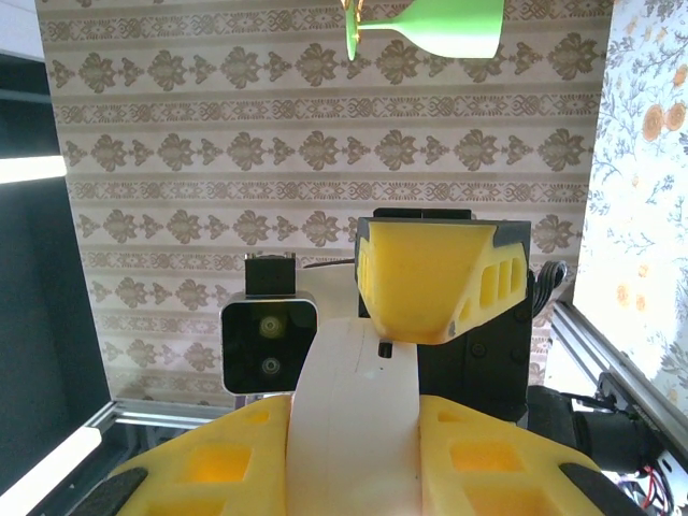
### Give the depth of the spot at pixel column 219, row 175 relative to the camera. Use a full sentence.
The camera is separated from the spot at pixel column 219, row 175 by 78.6 cm.

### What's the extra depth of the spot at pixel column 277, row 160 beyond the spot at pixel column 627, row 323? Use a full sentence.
The extra depth of the spot at pixel column 277, row 160 over the spot at pixel column 627, row 323 is 26.0 cm.

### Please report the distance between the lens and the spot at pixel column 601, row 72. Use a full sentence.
The camera is separated from the spot at pixel column 601, row 72 by 64.8 cm.

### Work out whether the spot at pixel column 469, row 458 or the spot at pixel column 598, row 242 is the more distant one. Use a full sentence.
Between the spot at pixel column 469, row 458 and the spot at pixel column 598, row 242, the one lying at greater depth is the spot at pixel column 598, row 242.

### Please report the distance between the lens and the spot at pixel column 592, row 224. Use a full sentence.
The estimated depth of the spot at pixel column 592, row 224 from the camera is 60.3 cm.

